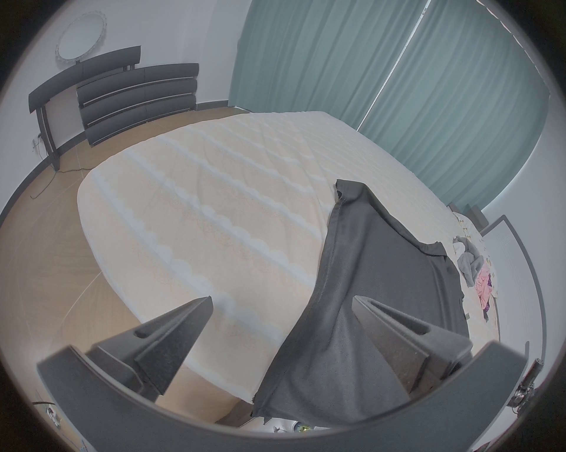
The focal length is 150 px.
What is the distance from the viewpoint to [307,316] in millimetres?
154

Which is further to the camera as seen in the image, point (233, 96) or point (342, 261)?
point (233, 96)

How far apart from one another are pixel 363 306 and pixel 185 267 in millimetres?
168

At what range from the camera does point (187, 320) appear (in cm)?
6.3

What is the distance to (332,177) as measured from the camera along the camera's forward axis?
1.181ft

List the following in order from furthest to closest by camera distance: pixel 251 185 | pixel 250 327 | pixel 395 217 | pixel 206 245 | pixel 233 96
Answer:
1. pixel 233 96
2. pixel 395 217
3. pixel 251 185
4. pixel 206 245
5. pixel 250 327

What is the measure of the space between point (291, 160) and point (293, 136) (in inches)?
6.68

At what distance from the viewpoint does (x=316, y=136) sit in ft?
1.741

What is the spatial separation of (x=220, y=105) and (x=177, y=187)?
2.230 meters

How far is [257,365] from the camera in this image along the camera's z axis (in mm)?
117

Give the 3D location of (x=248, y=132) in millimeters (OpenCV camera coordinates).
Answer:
(-93, -257, 374)

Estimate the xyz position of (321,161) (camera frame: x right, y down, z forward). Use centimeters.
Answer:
(10.9, -18.0, 39.6)

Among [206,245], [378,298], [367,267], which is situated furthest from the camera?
[367,267]

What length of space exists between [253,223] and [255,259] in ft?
0.176

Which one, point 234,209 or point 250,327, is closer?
point 250,327

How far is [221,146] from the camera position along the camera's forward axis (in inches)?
11.69

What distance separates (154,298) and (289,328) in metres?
0.147

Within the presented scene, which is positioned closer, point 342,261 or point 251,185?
point 342,261

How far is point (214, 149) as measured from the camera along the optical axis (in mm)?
280

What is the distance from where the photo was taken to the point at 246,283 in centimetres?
15.9

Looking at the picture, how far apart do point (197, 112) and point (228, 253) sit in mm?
2093

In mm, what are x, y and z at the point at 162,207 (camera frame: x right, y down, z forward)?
(-162, -25, 173)

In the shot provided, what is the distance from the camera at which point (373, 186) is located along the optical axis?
424 mm
